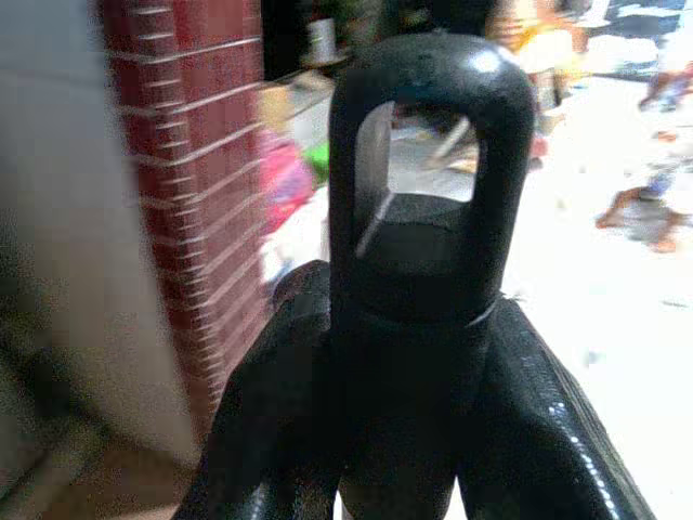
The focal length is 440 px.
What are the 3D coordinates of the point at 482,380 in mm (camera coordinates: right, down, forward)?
(20, 18, 64)

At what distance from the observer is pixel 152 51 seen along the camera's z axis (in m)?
0.388

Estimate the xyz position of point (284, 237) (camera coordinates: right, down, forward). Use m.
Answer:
(-0.125, -0.035, 0.884)

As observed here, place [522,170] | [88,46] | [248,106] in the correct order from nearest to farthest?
[522,170], [88,46], [248,106]

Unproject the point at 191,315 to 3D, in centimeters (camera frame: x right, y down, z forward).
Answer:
(-20.0, 7.8, 56.9)

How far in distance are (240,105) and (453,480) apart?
537 millimetres

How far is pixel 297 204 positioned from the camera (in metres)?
0.915

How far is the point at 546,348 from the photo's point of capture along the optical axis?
2.62 inches

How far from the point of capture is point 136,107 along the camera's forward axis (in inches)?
16.76

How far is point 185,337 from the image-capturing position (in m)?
0.603

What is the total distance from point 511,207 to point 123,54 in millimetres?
443

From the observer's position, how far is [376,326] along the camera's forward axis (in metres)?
0.058

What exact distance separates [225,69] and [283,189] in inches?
14.96

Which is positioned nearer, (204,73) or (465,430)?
(465,430)

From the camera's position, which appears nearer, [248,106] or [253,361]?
[253,361]

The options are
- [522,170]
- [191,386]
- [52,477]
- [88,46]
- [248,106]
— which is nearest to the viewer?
[522,170]

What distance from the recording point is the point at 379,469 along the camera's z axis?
0.070m

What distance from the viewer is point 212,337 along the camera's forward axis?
0.610 metres

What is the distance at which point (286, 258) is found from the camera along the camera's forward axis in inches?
35.77

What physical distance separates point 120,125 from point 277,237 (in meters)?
0.435

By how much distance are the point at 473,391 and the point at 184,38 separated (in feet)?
1.496

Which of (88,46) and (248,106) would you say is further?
(248,106)

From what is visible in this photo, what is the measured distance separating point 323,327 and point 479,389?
24mm
